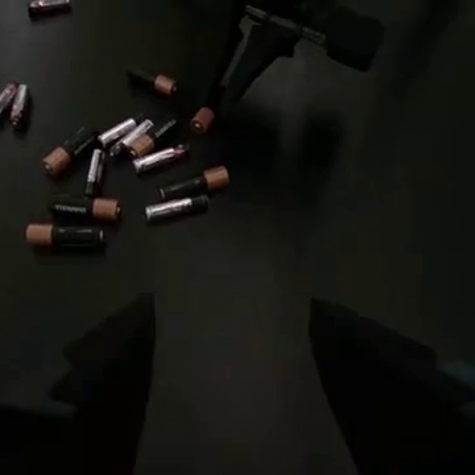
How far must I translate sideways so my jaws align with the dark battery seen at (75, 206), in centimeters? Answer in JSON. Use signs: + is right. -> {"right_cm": -9}
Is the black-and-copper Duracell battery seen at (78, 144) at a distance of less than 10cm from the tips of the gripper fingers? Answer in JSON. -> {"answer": false}
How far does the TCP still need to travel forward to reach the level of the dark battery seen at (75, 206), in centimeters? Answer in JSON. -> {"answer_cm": 19}
